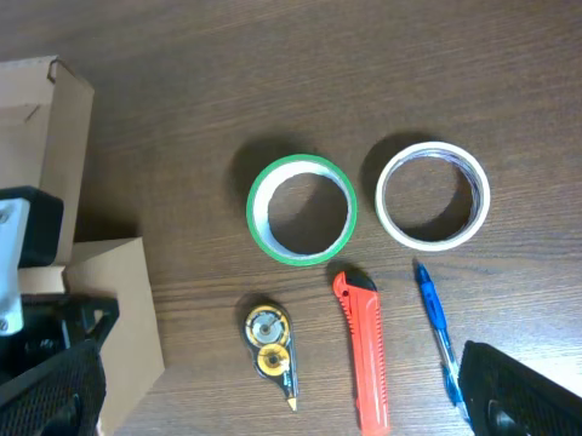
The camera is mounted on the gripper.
[request] Supposing the image were spun a quarter turn four times, would the green tape roll at <301, 164> lie to the right or left of the white tape roll at <440, 150>?
[reply] left
[request] Held up as a printed transparency and seen from its printed side, which side of the green tape roll at <301, 164> would the white tape roll at <440, 150> be on, left or right?
[reply] right
